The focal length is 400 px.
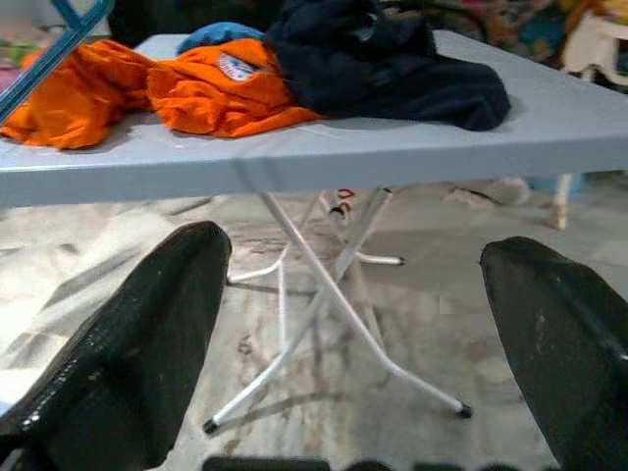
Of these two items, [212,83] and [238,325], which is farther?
[238,325]

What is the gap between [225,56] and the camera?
18.60 inches

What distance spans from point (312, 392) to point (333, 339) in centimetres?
17.4

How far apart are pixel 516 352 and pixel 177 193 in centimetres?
37.1

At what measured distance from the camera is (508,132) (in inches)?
16.80

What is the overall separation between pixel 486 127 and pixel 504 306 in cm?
39.0

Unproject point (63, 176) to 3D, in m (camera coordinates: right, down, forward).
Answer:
(-0.240, -0.053, 0.388)

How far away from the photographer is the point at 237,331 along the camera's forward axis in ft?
3.891

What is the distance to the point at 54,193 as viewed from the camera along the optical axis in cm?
39.9

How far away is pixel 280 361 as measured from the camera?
35.99 inches

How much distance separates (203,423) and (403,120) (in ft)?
2.759

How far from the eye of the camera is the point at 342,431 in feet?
3.000

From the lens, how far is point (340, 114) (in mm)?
459

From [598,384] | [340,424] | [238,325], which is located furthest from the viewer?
[238,325]

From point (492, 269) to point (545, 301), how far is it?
24 millimetres

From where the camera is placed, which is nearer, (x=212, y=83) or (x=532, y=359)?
(x=532, y=359)

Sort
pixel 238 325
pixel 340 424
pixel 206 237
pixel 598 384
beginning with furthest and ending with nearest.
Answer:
pixel 238 325 → pixel 340 424 → pixel 206 237 → pixel 598 384

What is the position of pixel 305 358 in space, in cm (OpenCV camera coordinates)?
(-1.5, 34.5, 108.7)

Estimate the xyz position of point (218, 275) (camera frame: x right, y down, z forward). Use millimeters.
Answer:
(-22, 10, 94)

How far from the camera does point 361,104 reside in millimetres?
456

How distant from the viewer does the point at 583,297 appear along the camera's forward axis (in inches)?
2.64

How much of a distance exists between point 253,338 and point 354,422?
378mm
